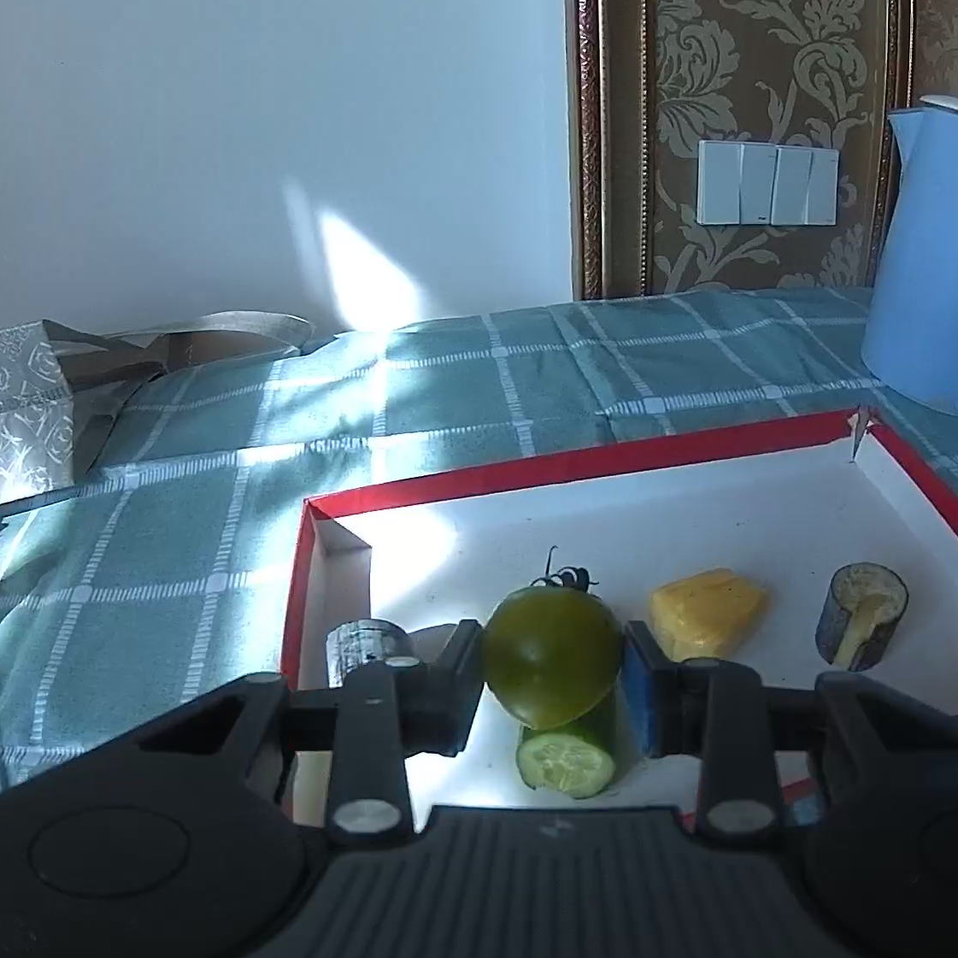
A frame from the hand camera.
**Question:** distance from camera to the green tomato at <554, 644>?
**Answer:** about 13.3 cm

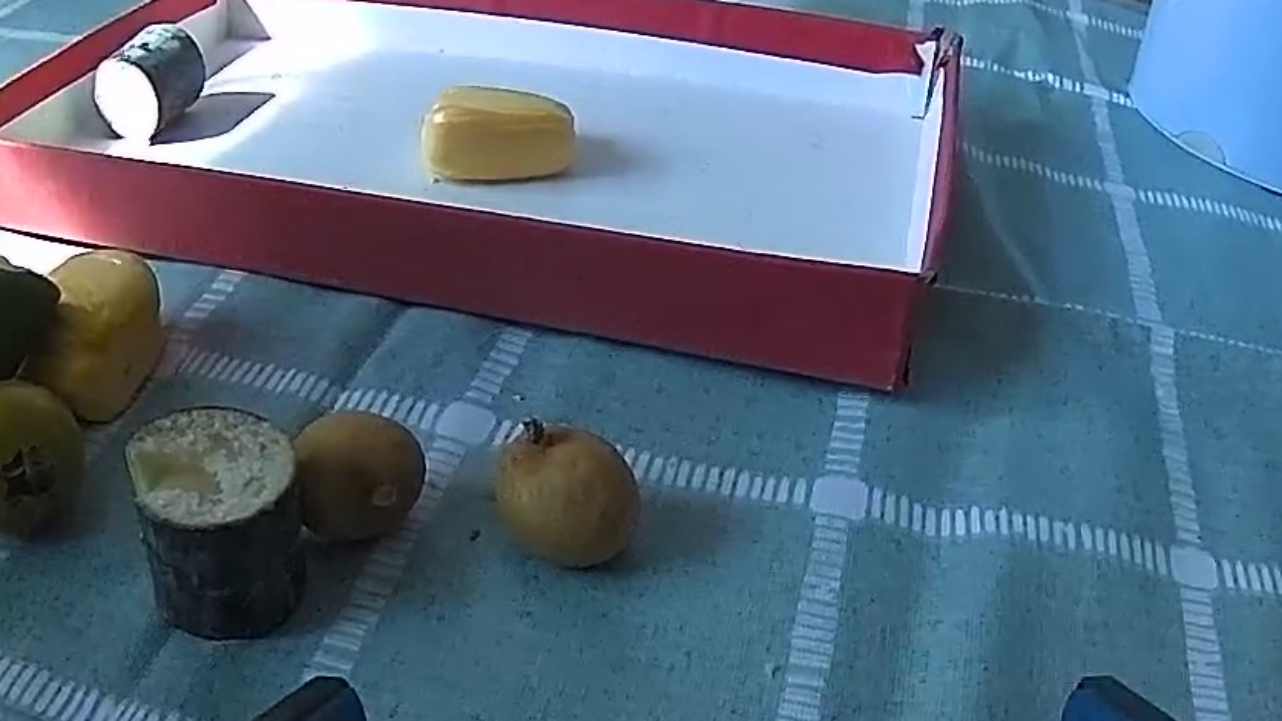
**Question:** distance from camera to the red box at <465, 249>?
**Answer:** about 28.8 cm

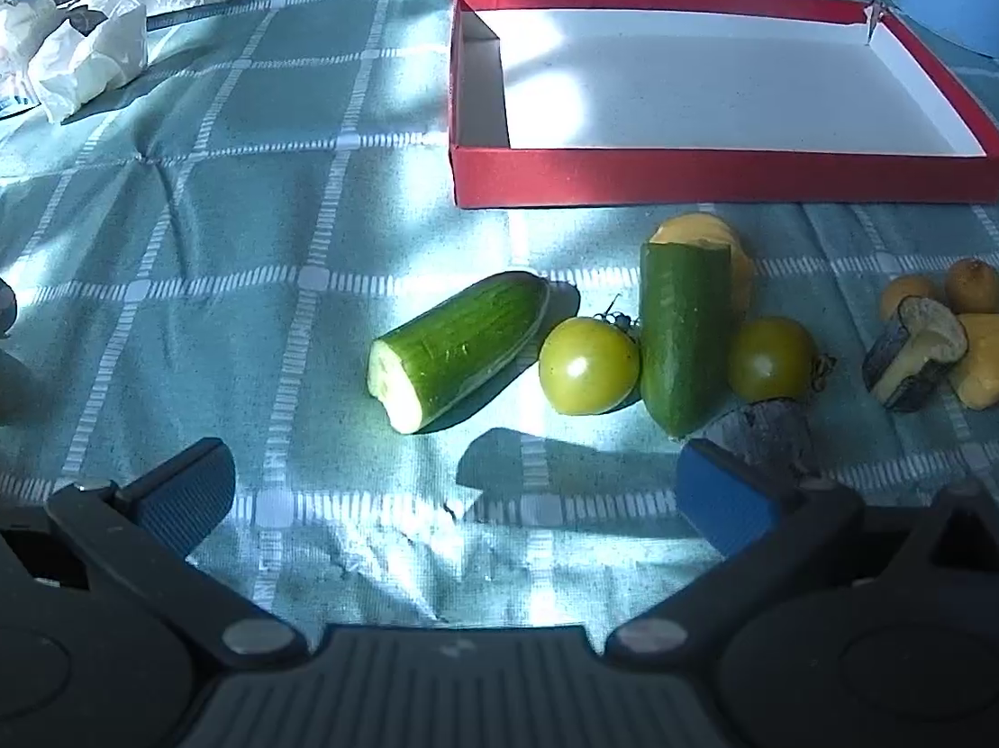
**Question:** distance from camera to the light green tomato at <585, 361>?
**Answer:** about 22.0 cm

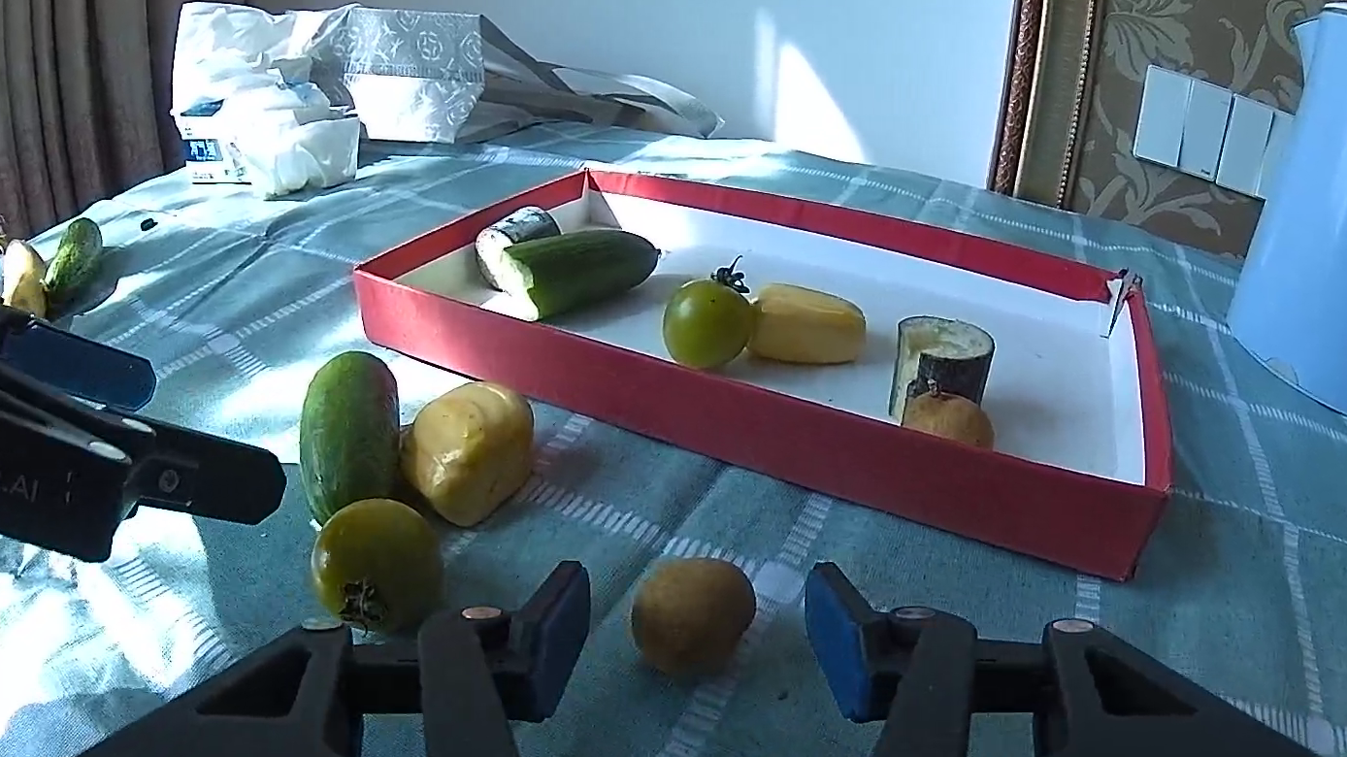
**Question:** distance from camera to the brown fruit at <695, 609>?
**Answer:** about 16.0 cm

